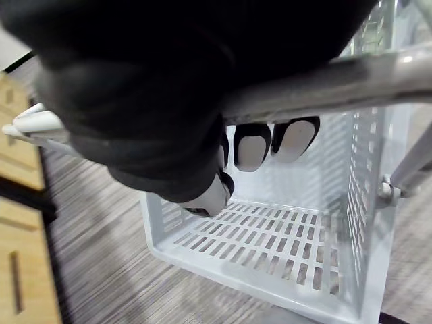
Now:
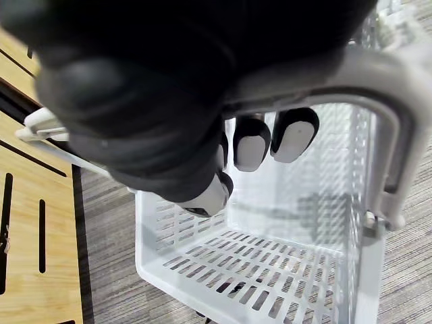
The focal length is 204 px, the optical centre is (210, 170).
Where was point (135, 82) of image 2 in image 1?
on the gripper
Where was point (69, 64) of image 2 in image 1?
on the gripper
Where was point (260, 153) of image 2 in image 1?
on the gripper
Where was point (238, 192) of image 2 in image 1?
hidden
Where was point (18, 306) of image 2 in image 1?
out of view
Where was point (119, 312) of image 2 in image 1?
out of view
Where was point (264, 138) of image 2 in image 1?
on the gripper
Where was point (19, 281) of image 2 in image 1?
out of view
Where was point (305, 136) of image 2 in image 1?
on the gripper
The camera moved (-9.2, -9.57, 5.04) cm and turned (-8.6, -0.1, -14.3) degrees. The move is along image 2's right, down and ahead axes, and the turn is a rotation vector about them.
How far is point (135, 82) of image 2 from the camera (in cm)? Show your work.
Same point in image 1: it moves with the camera, so can't triangulate
Estimated depth ≈ 4.4 cm
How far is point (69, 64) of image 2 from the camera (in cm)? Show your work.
Same point in image 1: it moves with the camera, so can't triangulate
Estimated depth ≈ 4.1 cm
